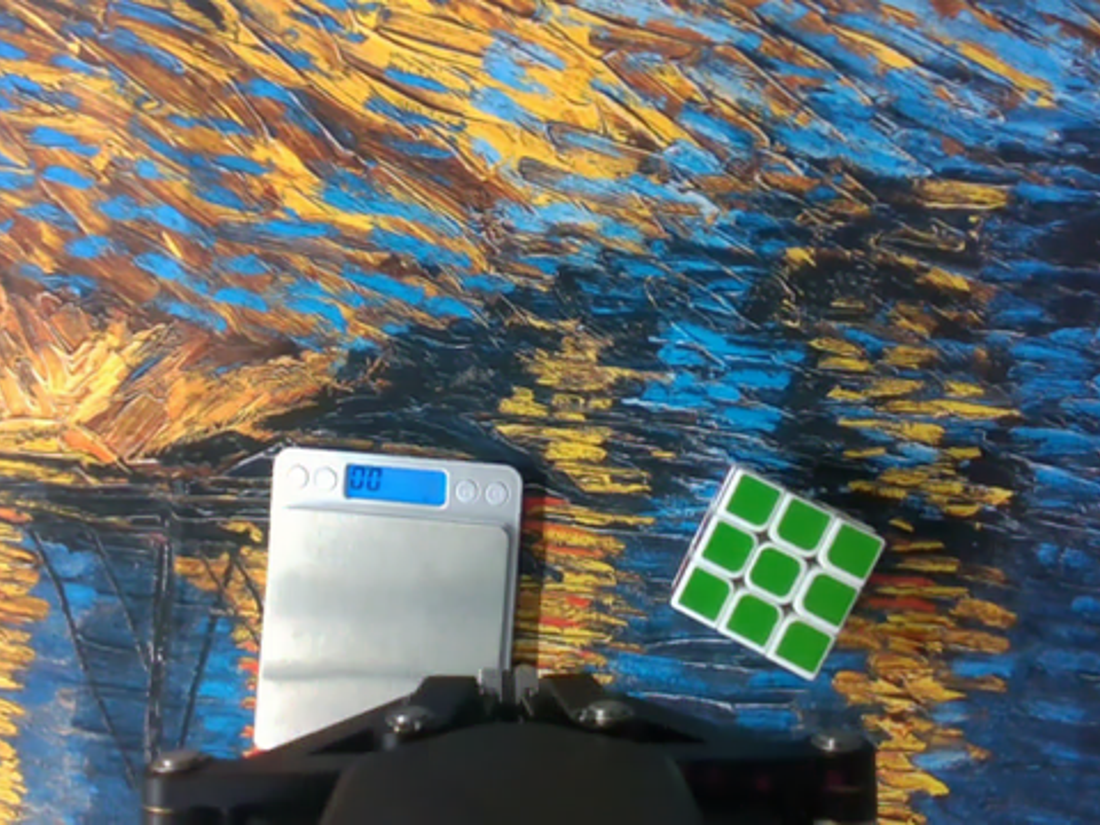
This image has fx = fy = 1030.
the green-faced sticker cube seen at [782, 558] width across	0.057 m
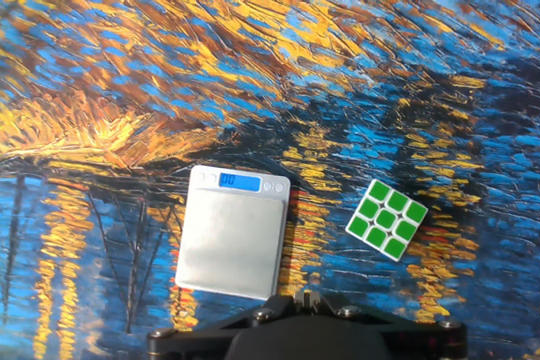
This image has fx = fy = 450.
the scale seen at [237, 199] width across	0.103 m
